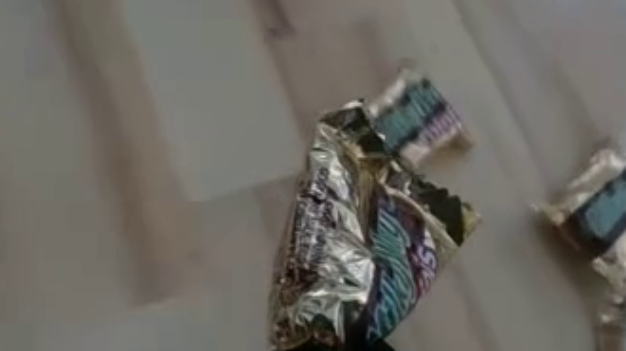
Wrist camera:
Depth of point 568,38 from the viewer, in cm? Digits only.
23.3
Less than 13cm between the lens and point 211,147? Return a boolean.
false
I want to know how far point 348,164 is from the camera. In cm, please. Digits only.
11.1
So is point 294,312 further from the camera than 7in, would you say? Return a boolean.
false
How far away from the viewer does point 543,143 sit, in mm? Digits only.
213
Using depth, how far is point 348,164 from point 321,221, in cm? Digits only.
1.3
